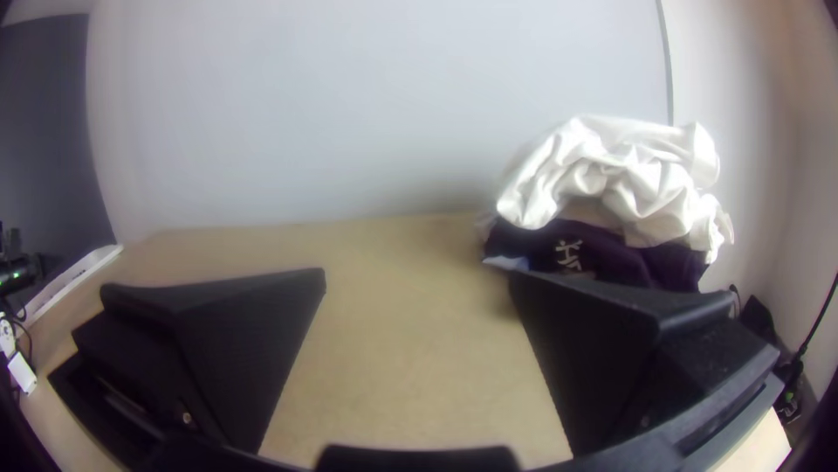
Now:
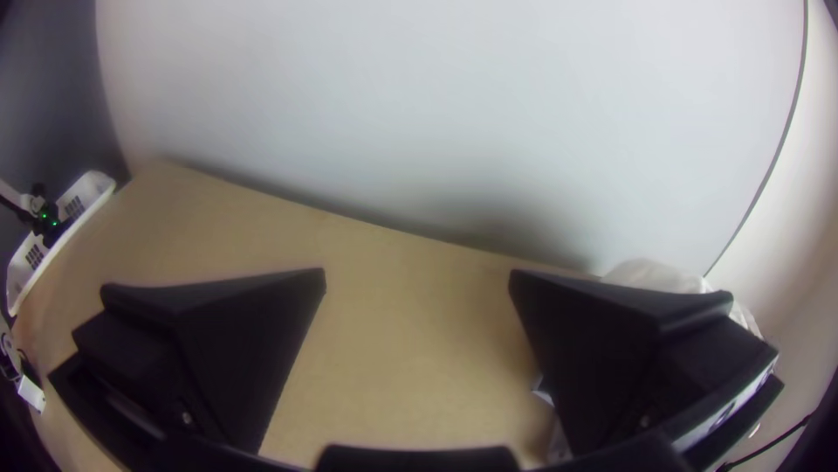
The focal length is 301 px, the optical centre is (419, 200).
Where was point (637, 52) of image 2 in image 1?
[498, 32]
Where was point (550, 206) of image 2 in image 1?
[485, 176]
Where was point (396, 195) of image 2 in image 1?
[362, 209]
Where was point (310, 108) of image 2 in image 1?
[284, 155]
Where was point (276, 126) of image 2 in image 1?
[260, 178]
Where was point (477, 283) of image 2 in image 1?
[429, 228]
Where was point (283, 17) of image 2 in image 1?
[255, 90]
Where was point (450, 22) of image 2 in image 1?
[366, 62]
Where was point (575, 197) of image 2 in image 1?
[502, 161]
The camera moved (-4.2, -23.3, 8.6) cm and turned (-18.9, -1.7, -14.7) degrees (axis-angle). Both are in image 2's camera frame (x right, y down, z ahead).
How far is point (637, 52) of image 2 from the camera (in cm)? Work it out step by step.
Match in image 1: (498, 32)
Lens distortion: too large to triangulate
Depth by eye ≈ 32.4 cm
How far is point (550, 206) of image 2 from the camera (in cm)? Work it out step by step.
Match in image 1: (485, 176)
Lens distortion: too large to triangulate
Depth by eye ≈ 52.8 cm
